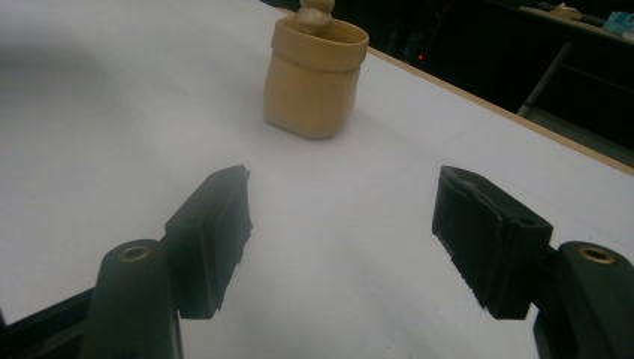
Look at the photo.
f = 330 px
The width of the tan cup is 64 mm.
